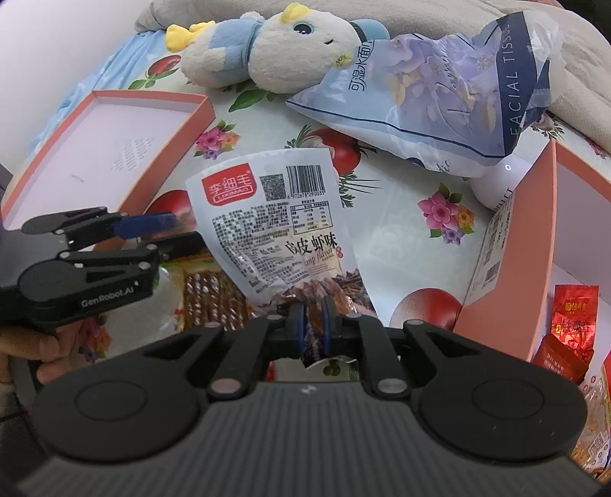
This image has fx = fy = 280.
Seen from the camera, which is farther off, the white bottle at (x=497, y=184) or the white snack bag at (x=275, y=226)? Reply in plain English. Of the two, the white bottle at (x=497, y=184) and the white snack bag at (x=275, y=226), the farther is the white bottle.
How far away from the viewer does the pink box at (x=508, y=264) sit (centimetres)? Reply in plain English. The camera sees the pink box at (x=508, y=264) at a depth of 14.5 cm.
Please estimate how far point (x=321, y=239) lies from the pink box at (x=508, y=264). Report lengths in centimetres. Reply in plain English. The distance from point (x=321, y=239) to the pink box at (x=508, y=264) is 11.9 cm.
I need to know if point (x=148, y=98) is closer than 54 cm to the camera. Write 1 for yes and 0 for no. 1
